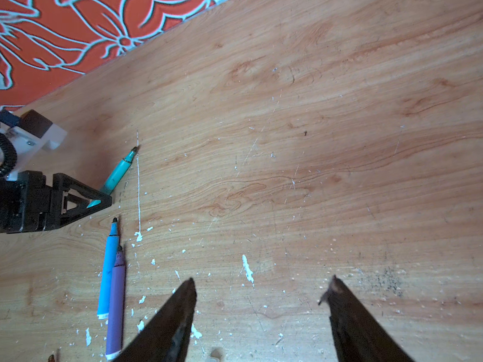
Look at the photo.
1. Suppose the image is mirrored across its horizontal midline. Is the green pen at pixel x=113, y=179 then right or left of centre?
left
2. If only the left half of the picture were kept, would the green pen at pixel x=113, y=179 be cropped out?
no
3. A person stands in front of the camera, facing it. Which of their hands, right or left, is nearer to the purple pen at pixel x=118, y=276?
right
